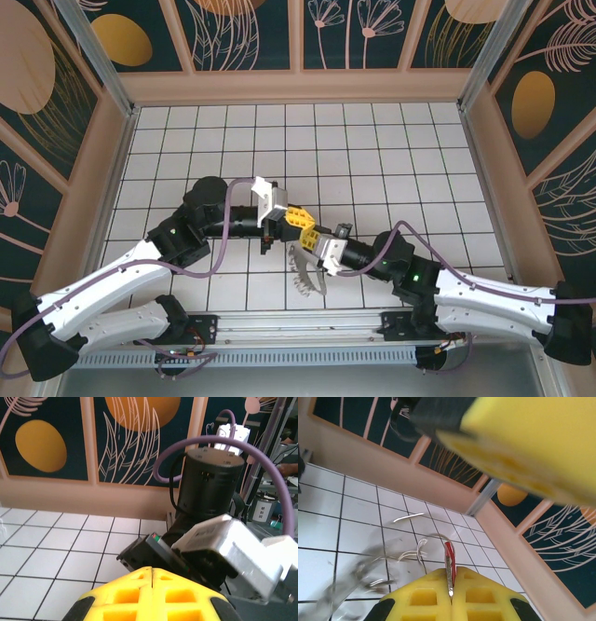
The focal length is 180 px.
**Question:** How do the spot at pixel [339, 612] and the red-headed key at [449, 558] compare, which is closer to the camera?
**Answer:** the red-headed key at [449, 558]

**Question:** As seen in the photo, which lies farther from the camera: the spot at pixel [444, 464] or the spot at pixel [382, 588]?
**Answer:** the spot at pixel [444, 464]

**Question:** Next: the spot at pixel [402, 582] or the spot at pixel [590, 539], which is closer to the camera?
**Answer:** the spot at pixel [402, 582]

